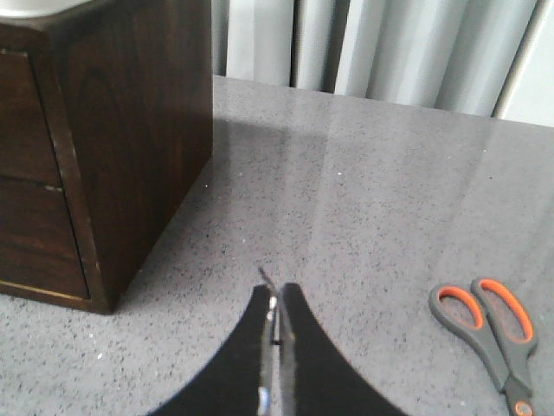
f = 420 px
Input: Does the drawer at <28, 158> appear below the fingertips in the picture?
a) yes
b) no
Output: b
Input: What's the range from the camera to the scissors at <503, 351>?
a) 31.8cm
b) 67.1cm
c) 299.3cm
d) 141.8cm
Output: a
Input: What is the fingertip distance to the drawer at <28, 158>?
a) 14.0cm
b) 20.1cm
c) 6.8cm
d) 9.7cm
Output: b
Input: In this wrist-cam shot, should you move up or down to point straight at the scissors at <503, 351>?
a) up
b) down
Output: b
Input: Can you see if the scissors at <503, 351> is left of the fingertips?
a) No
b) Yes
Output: a
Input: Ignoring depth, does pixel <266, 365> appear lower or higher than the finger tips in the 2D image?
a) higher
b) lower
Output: b
